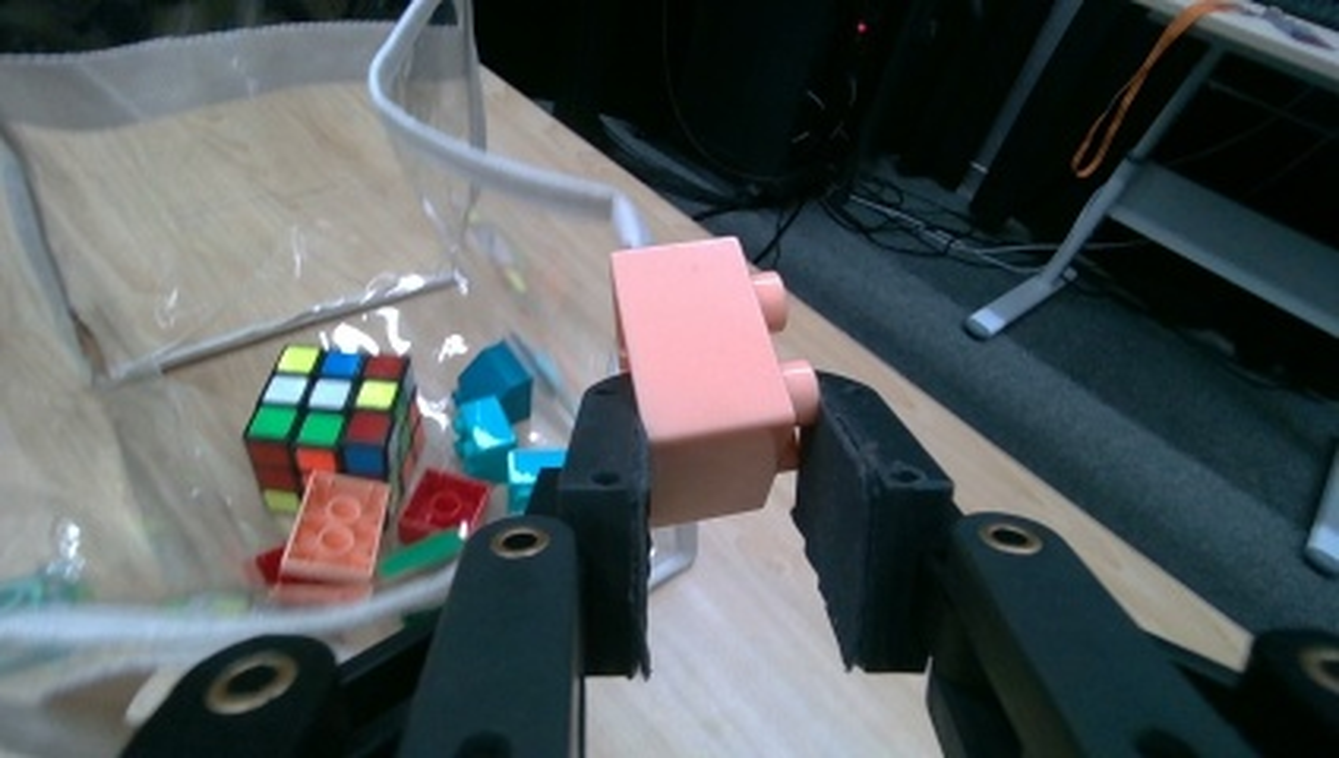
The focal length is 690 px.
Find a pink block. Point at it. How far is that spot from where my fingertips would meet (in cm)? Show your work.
Where the fingertips would meet: pixel (722, 432), depth ≈ 11.2 cm
Pink block: pixel (727, 402), depth ≈ 9.2 cm
Forward = object depth - fingertip depth = 9.2 - 11.2 = -2.0 cm
Right of the fingertips ≈ -0.1 cm
Down from the fingertips ≈ -0.5 cm
Total distance = √(forward² + right² + down²) = √((-2.0)² + (-0.1)² + (-0.5)²) = 2.1 cm
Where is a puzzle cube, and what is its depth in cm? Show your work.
Position in the image: (336, 418)
Edges: (244, 436), (419, 410)
Size in the image = √((419 - 244)² + (436 - 410)²) = 177 px
Physical size ≈ 7.3 cm
Depth = focal length × physical size / size in the image = 690 × 7.3 / 177 = 28.5 cm
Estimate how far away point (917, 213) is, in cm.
202.0
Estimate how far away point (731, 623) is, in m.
0.32
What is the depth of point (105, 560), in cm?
28.5
